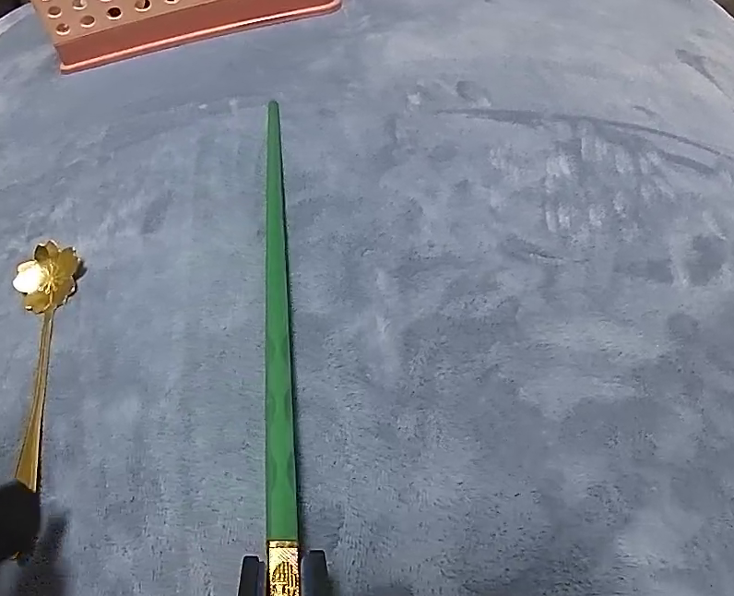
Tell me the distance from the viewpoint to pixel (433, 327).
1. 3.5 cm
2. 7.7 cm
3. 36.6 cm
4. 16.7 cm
4.
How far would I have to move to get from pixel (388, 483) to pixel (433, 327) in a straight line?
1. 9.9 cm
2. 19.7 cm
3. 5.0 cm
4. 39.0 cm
3.
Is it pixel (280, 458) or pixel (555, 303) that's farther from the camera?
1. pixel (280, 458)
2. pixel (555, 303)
2.
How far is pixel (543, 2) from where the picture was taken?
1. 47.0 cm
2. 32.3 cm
2.
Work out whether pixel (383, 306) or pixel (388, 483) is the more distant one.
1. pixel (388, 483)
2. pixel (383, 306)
2.
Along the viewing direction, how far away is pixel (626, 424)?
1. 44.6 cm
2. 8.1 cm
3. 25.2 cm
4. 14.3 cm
4.
